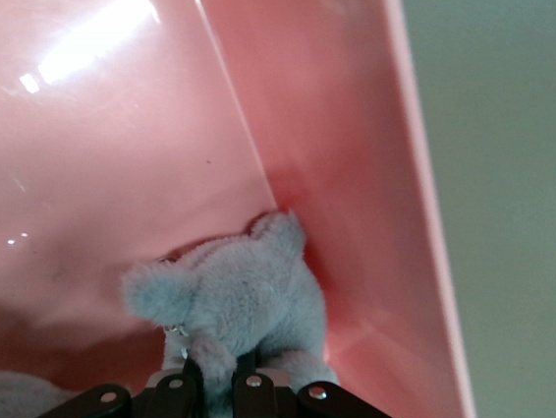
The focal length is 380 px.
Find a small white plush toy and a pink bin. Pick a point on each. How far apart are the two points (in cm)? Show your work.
Small white plush toy: pixel (241, 294), depth ≈ 15.0 cm
Pink bin: pixel (123, 117), depth ≈ 15.4 cm
Offset in the image plane ≈ 8.6 cm
Depth offset = 15.4 − 15.0 = 0.4 cm
Total distance = √(offset in the image plane² + depth offset²) = √(8.6² + 0.4²) = 8.6 cm
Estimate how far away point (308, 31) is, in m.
0.10
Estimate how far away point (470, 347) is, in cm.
28.0
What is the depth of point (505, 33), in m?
0.21
